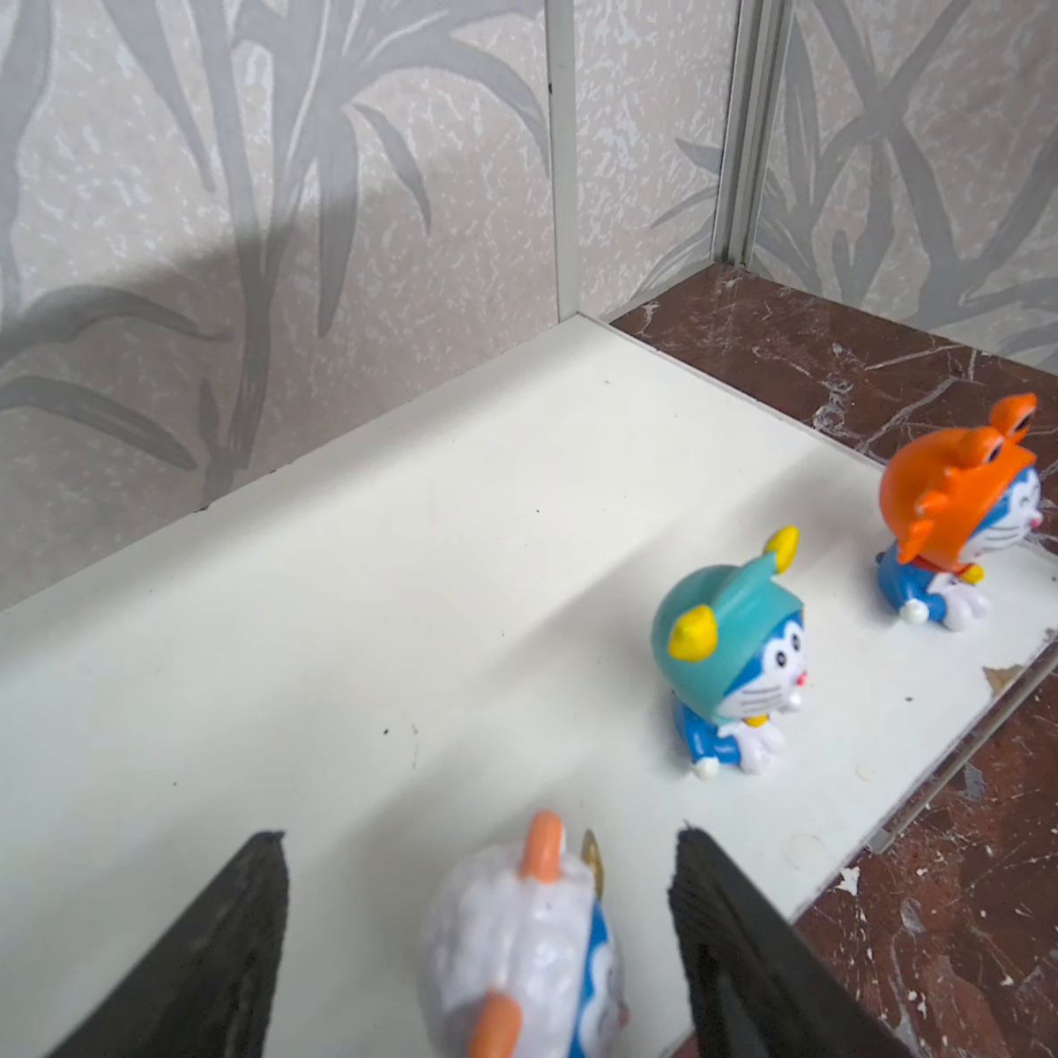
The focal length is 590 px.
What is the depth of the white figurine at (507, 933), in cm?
8.1
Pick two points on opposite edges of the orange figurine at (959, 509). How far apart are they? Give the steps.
Actual size ≈ 4.8 cm
Endpoints: (959, 428), (959, 629)
Size in the image = 629 − 428 = 201 px
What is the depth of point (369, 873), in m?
0.127
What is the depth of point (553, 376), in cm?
24.1
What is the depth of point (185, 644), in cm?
17.5
